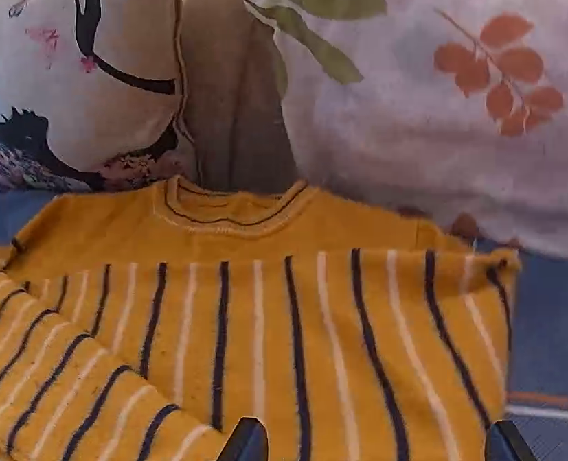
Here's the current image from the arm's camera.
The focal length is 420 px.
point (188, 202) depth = 35.4 cm
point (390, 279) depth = 23.0 cm
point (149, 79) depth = 30.3 cm
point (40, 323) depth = 22.9 cm
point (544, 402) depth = 18.0 cm
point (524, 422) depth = 17.2 cm
